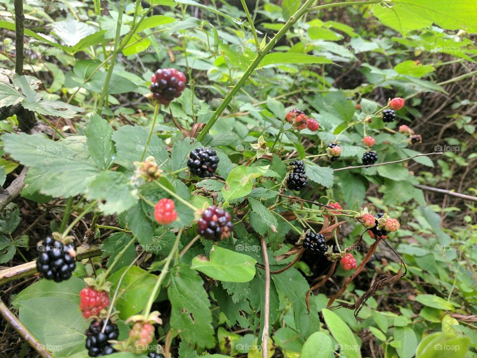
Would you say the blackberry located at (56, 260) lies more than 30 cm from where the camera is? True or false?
False

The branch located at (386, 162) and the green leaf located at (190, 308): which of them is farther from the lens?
The branch

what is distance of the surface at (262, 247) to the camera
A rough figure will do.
26 cm

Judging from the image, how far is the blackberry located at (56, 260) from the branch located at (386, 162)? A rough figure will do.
27 cm

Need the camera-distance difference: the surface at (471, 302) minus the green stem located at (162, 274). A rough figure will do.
21 cm

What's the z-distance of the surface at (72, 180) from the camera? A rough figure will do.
18 cm

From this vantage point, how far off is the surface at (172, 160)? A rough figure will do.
21 cm

